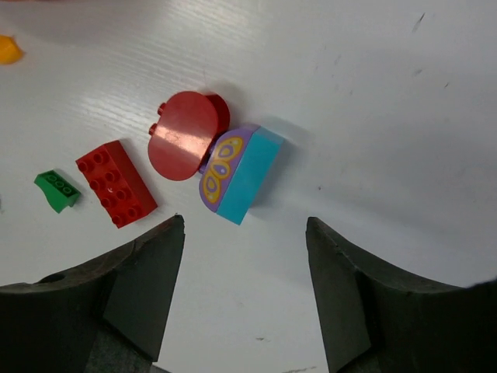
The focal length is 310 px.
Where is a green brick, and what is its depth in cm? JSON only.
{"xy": [60, 194], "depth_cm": 25.3}
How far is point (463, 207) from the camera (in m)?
0.215
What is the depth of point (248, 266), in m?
0.261
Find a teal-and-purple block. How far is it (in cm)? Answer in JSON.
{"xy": [265, 144], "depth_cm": 19.4}
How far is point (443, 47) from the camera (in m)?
0.187
